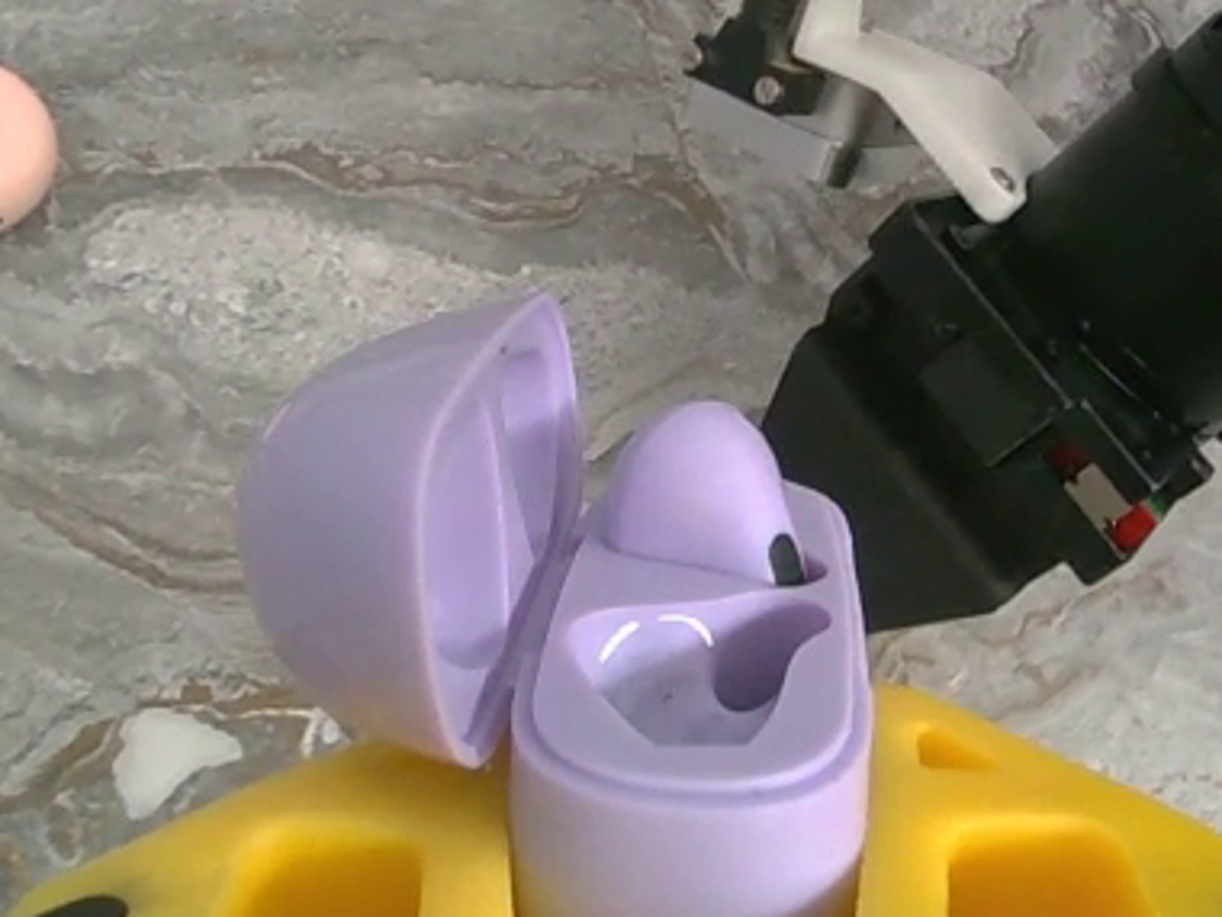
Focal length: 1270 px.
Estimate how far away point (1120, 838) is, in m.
0.07
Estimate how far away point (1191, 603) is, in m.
0.33
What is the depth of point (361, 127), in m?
0.34
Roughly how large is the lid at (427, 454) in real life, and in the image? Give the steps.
True span ≈ 2.4 cm
Edges: (333, 713), (480, 311)
Span in the image = sqrt((480 - 333)^2 + (713 - 311)^2) = 428 px
